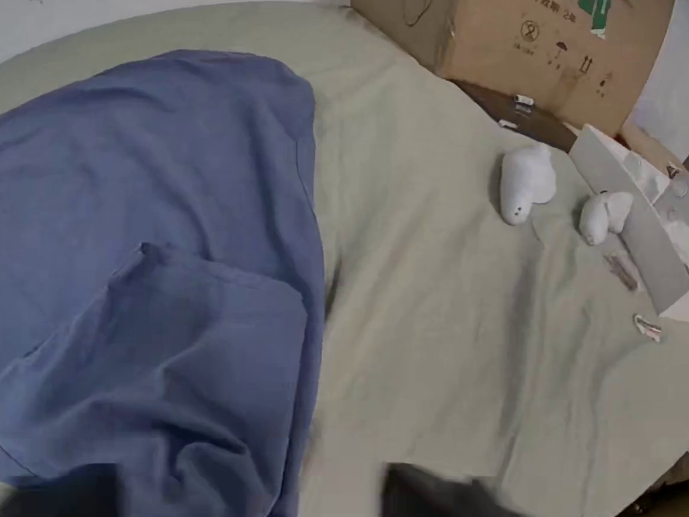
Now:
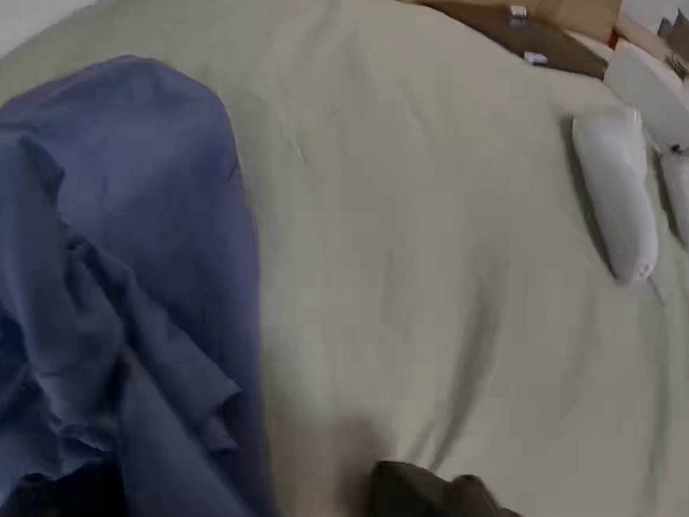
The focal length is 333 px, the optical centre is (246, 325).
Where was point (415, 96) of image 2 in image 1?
[410, 122]
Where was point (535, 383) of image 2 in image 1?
[435, 221]
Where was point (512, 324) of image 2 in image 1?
[426, 200]
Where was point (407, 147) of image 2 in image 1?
[395, 138]
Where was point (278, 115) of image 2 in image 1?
[340, 113]
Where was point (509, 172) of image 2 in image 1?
[447, 159]
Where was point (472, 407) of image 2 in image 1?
[400, 216]
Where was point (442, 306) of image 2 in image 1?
[392, 184]
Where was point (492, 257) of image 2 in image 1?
[422, 179]
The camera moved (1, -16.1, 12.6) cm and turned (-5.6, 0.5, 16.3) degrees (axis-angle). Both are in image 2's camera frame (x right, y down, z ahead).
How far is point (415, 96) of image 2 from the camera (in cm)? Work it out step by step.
Same point in image 1: (410, 122)
Lens distortion: too large to triangulate
Estimated depth ≈ 14.0 cm
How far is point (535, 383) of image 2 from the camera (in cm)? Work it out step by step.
Same point in image 1: (435, 221)
Lens distortion: too large to triangulate
Estimated depth ≈ 9.0 cm
